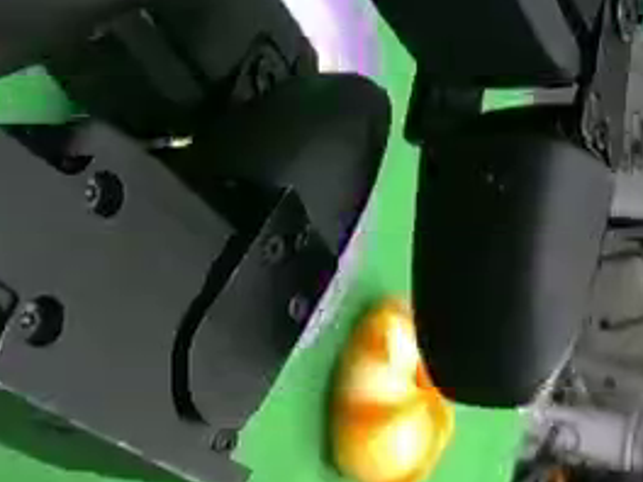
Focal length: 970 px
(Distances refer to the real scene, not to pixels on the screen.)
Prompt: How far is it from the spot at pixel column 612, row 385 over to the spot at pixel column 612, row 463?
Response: 32.6 cm

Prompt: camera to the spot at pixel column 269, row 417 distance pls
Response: 47.7 cm

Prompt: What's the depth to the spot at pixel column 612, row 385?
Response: 316.9 cm

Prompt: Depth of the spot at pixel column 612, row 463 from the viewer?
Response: 292.5 cm

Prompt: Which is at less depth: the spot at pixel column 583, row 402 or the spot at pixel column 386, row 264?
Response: the spot at pixel column 386, row 264

